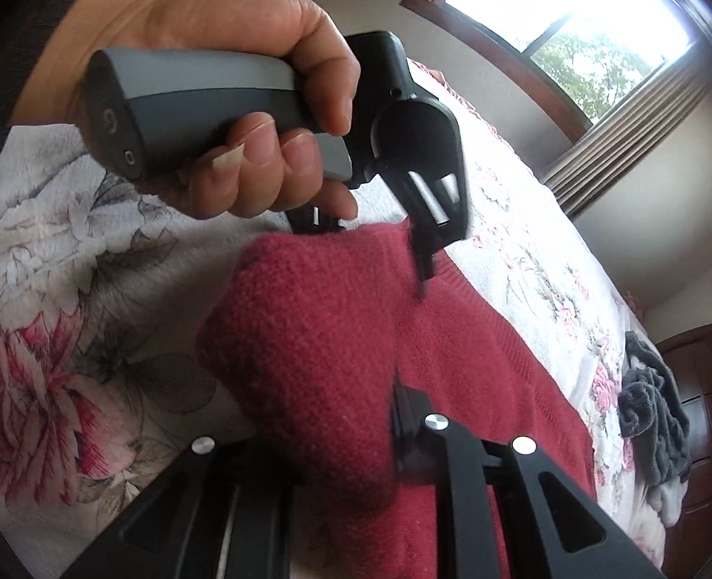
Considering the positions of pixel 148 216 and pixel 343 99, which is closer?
pixel 343 99

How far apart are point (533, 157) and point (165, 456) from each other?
6.142 feet

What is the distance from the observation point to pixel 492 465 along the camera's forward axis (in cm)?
6.1

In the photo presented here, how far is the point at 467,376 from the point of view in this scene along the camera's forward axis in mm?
210

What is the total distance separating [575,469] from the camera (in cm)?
23.0

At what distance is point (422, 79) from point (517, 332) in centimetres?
90.5

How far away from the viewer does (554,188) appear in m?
1.237

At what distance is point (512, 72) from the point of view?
113.2cm

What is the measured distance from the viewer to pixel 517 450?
6.0cm

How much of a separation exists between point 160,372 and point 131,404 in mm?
23

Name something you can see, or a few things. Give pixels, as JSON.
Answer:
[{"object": "sweater", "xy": [315, 342]}]

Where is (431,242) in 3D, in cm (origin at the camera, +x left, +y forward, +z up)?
(-5.0, 18.4, 3.1)

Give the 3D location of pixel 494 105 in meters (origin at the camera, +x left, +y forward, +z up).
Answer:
(-0.802, 1.300, 1.085)

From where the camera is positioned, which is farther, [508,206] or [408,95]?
[508,206]

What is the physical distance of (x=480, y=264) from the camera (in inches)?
13.92

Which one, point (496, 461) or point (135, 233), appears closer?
point (496, 461)

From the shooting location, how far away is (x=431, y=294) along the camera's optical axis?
0.785 feet

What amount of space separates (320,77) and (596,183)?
1.718 meters
